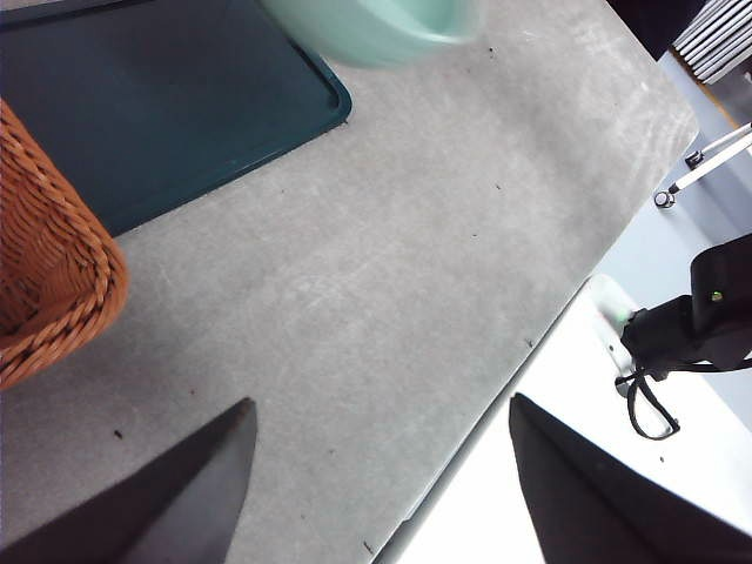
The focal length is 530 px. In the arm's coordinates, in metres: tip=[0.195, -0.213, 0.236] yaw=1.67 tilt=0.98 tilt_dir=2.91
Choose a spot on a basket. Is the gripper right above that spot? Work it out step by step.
Basket: pixel (47, 282)
Going straight down, the gripper lands at: (216, 524)
Gap right in the picture ≈ -0.106 m
Gap up in the picture ≈ 0.103 m
Picture right, in the arm's axes = (cos(yaw), sin(yaw)) = (cos(1.67), sin(1.67)) = (-0.099, 0.995)
Picture up, in the arm's axes = (-sin(yaw), cos(yaw)) = (-0.995, -0.099)
Move = gap right · picture right + gap up · picture up = -0.106 · (-0.099, 0.995) + 0.103 · (-0.995, -0.099) = (-0.092, -0.116) m
Target = tip + move = (0.195, -0.213) + (-0.092, -0.116) = (0.103, -0.329) m
Distance to move = √((-0.092)² + (-0.116)²) = 0.148 m
Lined up (within 0.02 m)? 0.148 ≥ 0.02, so no
